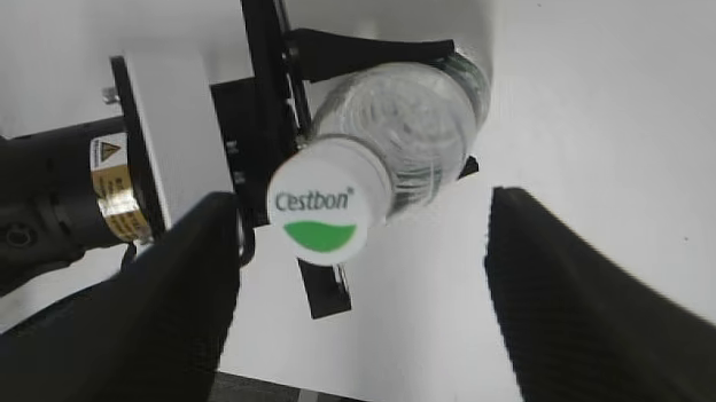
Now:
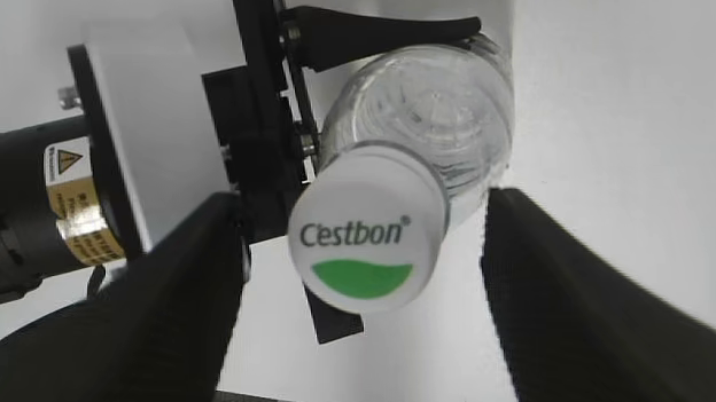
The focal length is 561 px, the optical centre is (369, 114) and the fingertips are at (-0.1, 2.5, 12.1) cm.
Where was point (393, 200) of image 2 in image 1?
[341, 175]
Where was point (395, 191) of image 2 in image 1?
[343, 169]
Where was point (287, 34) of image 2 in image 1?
[288, 52]
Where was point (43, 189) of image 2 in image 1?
[88, 173]
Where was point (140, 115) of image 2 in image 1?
[163, 112]
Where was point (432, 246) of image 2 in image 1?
[372, 212]
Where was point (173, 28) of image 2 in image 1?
[188, 44]
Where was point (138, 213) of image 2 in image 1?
[162, 197]
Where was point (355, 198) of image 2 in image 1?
[314, 174]
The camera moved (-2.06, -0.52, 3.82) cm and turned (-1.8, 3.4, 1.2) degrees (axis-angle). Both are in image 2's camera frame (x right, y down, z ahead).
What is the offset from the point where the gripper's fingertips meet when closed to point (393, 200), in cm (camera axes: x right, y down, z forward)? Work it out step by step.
In image 1: (341, 175)
Lens distortion: small
Corrected for the turn = (341, 175) rotated by (1.8, -3.4, -1.2) degrees = (309, 158)
Parallax in x = 309 - 393 = -84 px
Pixels from centre = 309 - 369 = -60 px
Depth = (focal length * move right - pixels from centre * move ahead) / parallax = (561 * (-2.06) - (-60) * 3.82) / (-84) = (-1155.66 - (-229.2)) / (-84) = -926.46 / (-84) = 11.0 cm
Right of the camera = (x - centre x) * depth / focal length = (393 - 369) * 11.0 / 561 = 0.5 cm
Down from the camera = (y - centre y) * depth / focal length = (200 - 114) * 11.0 / 561 = 1.7 cm
Offset = (right, down, depth) - fingertips = (0.5, 1.7, 11.0) - (-0.1, 2.5, 12.1) = (0.6, -0.8, -1.1) cm
Between the fingers? maybe
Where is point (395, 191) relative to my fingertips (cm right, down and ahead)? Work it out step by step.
In image 1: (343, 169)
Lens distortion: small
Corrected for the turn = (343, 169) rotated by (1.8, -3.4, -1.2) degrees = (311, 152)
Parallax in x = 311 - 395 = -84 px
Pixels from centre = 311 - 369 = -58 px
Depth = (focal length * move right - pixels from centre * move ahead) / parallax = (561 * (-2.06) - (-58) * 3.82) / (-84) = (-1155.66 - (-221.56)) / (-84) = -934.1 / (-84) = 11.1 cm
Right of the camera = (x - centre x) * depth / focal length = (395 - 369) * 11.1 / 561 = 0.5 cm
Down from the camera = (y - centre y) * depth / focal length = (191 - 114) * 11.1 / 561 = 1.5 cm
Offset = (right, down, depth) - fingertips = (0.5, 1.5, 11.1) - (-0.1, 2.5, 12.1) = (0.6, -1.0, -1.0) cm
Between the fingers? maybe
